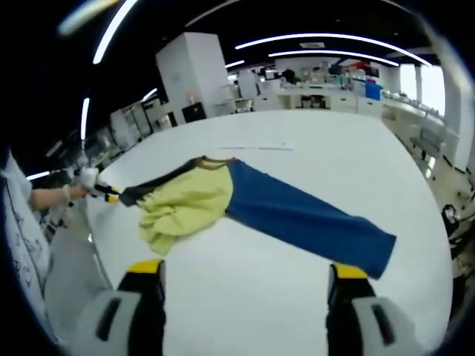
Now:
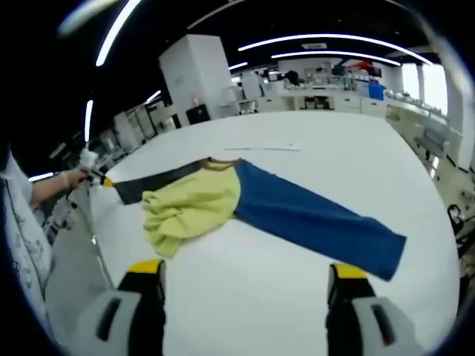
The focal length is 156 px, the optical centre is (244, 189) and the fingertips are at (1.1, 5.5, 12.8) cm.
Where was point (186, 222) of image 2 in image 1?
[180, 220]
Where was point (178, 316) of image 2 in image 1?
[175, 314]
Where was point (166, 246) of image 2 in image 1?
[161, 243]
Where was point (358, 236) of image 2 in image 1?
[347, 236]
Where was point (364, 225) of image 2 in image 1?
[354, 224]
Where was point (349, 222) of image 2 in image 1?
[340, 222]
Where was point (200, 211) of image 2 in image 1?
[193, 209]
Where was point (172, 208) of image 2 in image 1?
[166, 207]
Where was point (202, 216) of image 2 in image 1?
[195, 214]
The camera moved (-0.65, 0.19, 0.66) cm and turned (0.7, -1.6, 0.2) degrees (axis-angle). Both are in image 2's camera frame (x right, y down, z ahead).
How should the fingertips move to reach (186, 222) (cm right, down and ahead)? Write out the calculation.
Match in image 1: (180, 220)
Lens distortion: small
Without the rotation = (180, 220) rotated by (-0.7, 1.6, -0.2) degrees = (185, 222)
Disparity in x = 185 - 186 = -1 px, too small to triangulate
Depth by eye ~ 28.3 cm
Right of the camera ~ -11.1 cm
Down from the camera ~ 6.3 cm
Offset = (right, down, depth) - fingertips = (-11.1, 6.3, 28.3) - (1.1, 5.5, 12.8) = (-12.2, 0.8, 15.5) cm
Between the fingers? no
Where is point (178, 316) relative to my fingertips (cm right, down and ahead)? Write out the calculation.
Match in image 1: (175, 314)
Lens distortion: too large to triangulate
Depth by eye ~ 15.6 cm
Right of the camera ~ -9.6 cm
Down from the camera ~ 18.5 cm
Offset = (right, down, depth) - fingertips = (-9.6, 18.5, 15.6) - (1.1, 5.5, 12.8) = (-10.7, 13.0, 2.8) cm
Between the fingers? no
